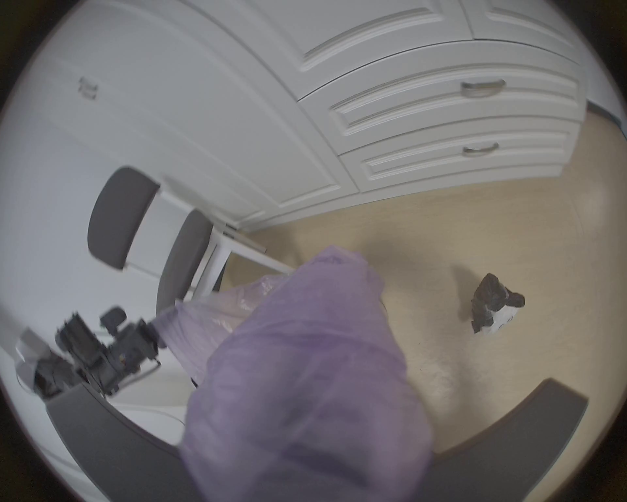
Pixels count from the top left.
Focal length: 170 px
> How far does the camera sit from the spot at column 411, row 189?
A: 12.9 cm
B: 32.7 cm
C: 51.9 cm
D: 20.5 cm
C
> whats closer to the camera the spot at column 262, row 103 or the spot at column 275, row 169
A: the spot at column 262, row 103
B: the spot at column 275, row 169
A
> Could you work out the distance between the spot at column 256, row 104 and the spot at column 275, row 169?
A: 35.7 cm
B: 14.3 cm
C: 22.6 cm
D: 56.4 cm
C
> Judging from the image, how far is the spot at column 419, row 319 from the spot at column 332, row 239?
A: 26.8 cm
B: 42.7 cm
B
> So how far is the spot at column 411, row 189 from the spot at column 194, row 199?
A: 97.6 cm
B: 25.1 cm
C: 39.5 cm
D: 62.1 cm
A
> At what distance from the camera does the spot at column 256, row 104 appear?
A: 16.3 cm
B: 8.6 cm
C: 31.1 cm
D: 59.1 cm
C
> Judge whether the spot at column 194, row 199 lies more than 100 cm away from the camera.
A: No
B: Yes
A
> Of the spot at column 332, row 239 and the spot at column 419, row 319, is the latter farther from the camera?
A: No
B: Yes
A
